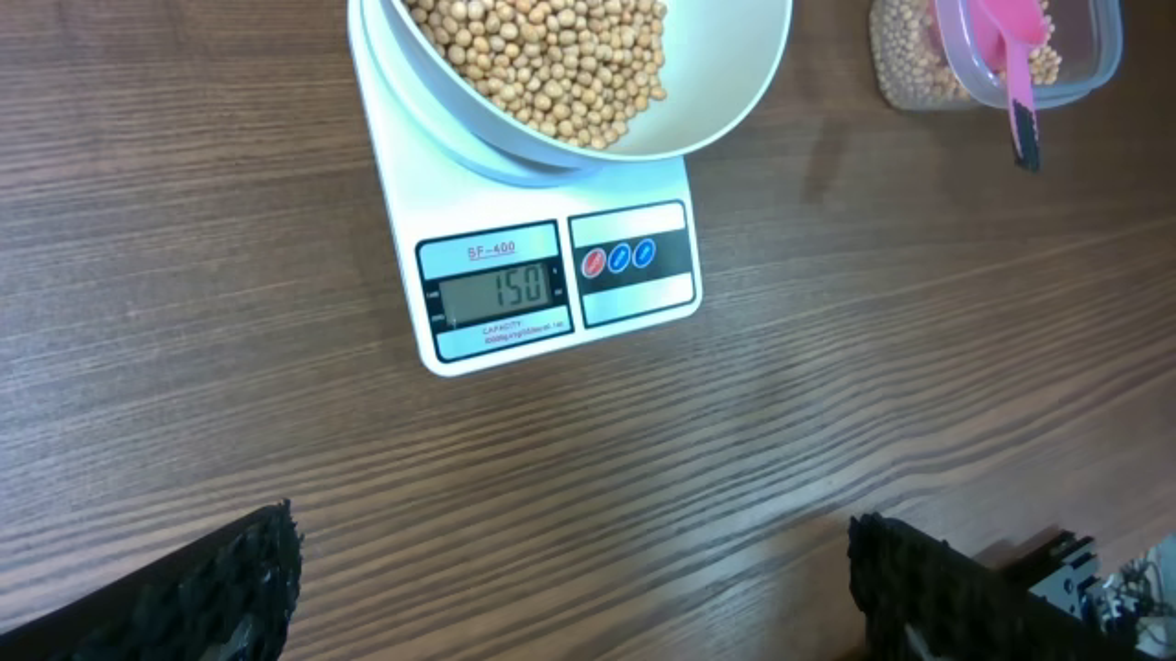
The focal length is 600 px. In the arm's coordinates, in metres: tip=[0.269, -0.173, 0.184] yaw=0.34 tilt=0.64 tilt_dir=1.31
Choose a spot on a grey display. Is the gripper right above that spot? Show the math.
Grey display: at (504, 292)
Going straight down, the gripper lands at: (423, 424)
Error right in the image: about 0.033 m
Error up in the image: about 0.061 m
Image right, in the arm's axes = (cos(yaw), sin(yaw)) = (cos(0.34), sin(0.34)) = (0.943, 0.333)
Image up, in the arm's axes = (-sin(yaw), cos(yaw)) = (-0.333, 0.943)
Move = error right * image right + error up * image up = 0.033 * (0.943, 0.333) + 0.061 * (-0.333, 0.943) = (0.011, 0.069) m
New position = tip + move = (0.269, -0.173) + (0.011, 0.069) = (0.280, -0.104) m
Distance to move = sqrt(0.011^2 + 0.069^2) = 0.070 m
Lined up (within 0.02 m)? 0.070 >= 0.02, so no
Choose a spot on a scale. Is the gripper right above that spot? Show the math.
Scale: at (548, 250)
Going straight down, the gripper lands at: (423, 424)
Error right in the image: about 0.053 m
Error up in the image: about 0.082 m
Image right, in the arm's axes = (cos(yaw), sin(yaw)) = (cos(0.34), sin(0.34)) = (0.943, 0.333)
Image up, in the arm's axes = (-sin(yaw), cos(yaw)) = (-0.333, 0.943)
Move = error right * image right + error up * image up = 0.053 * (0.943, 0.333) + 0.082 * (-0.333, 0.943) = (0.023, 0.095) m
New position = tip + move = (0.269, -0.173) + (0.023, 0.095) = (0.292, -0.078) m
Distance to move = sqrt(0.023^2 + 0.095^2) = 0.098 m
Lined up (within 0.02 m)? 0.098 >= 0.02, so no
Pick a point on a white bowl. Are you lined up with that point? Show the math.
White bowl: at (724, 37)
Going straight down, the gripper lands at: (423, 424)
Error right in the image: about 0.115 m
Error up in the image: about 0.172 m
Image right, in the arm's axes = (cos(yaw), sin(yaw)) = (cos(0.34), sin(0.34)) = (0.943, 0.333)
Image up, in the arm's axes = (-sin(yaw), cos(yaw)) = (-0.333, 0.943)
Move = error right * image right + error up * image up = 0.115 * (0.943, 0.333) + 0.172 * (-0.333, 0.943) = (0.051, 0.200) m
New position = tip + move = (0.269, -0.173) + (0.051, 0.200) = (0.320, 0.027) m
Distance to move = sqrt(0.051^2 + 0.200^2) = 0.206 m
Lined up (within 0.02 m)? 0.206 >= 0.02, so no
